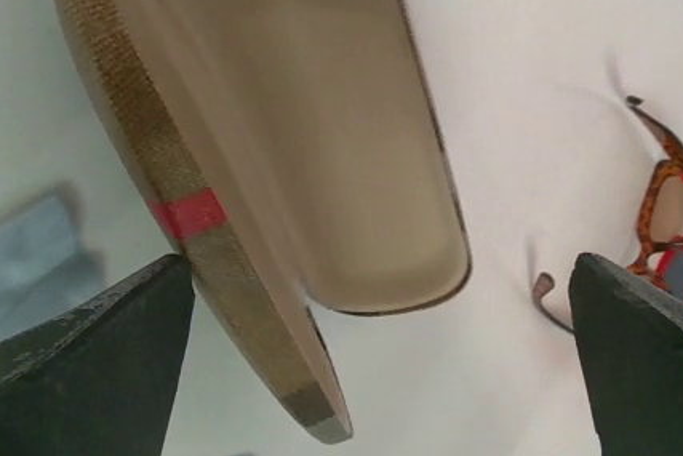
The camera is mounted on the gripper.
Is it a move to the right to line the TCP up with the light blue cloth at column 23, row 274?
Nope.
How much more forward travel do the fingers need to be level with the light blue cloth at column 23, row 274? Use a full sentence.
To be level with the light blue cloth at column 23, row 274, the gripper must still advance 1.0 cm.
